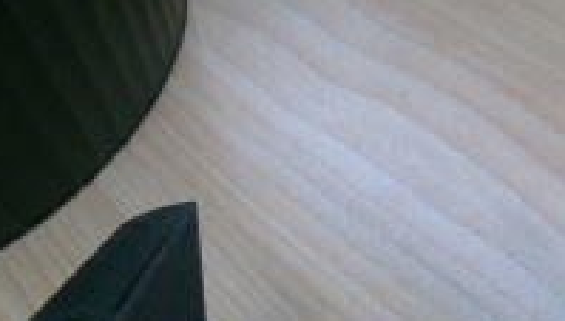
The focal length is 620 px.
> What is the true 3D distance from pixel (63, 143) to pixel (15, 132)?
1.4 centimetres
> Which of pixel (200, 103) and pixel (475, 265) is at the greater distance from the camera?
Pixel (200, 103)
> What depth would a depth sensor at the camera report for pixel (225, 242)?
15.8 centimetres
> Of pixel (35, 7) and pixel (63, 143), which lies nearer to the camera?
Pixel (35, 7)
> Is pixel (7, 92) nearer than 30 centimetres to the camera or not?
Yep
> Along the viewing direction, how far away is pixel (15, 132)?
14.7 centimetres
> Let me check the distance from pixel (225, 242) to pixel (35, 7).
6.7 centimetres
